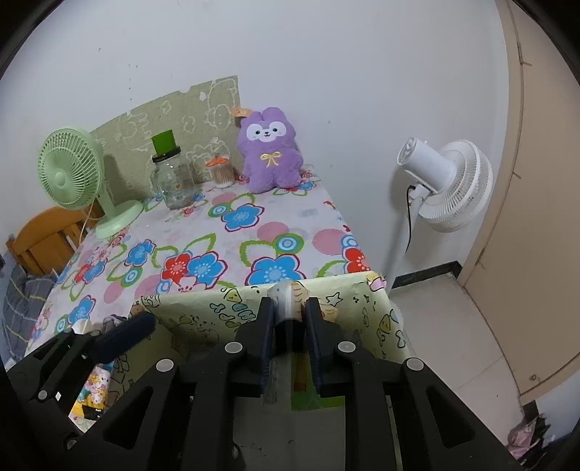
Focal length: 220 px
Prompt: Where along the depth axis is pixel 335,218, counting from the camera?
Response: 0.383 m

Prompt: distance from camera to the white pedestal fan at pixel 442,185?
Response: 0.474 m

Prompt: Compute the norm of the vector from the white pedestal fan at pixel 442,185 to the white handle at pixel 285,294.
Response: 0.578 m

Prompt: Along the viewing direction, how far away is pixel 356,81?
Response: 0.461 m

